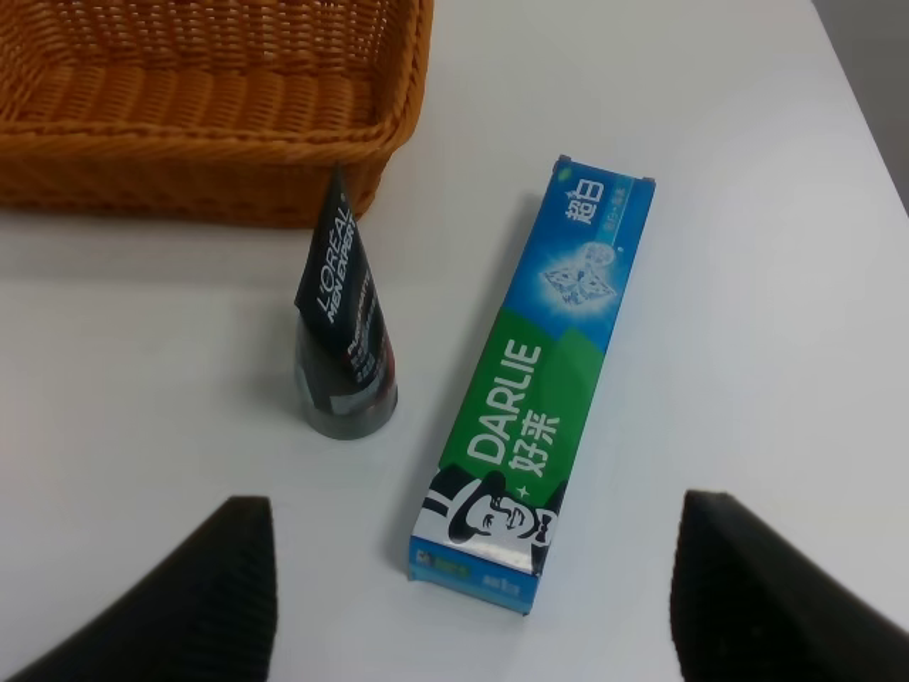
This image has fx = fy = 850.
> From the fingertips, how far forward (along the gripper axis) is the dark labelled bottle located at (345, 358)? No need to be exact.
About 23 centimetres
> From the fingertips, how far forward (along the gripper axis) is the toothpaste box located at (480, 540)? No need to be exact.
About 19 centimetres
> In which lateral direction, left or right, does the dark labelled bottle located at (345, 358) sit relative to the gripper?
Left
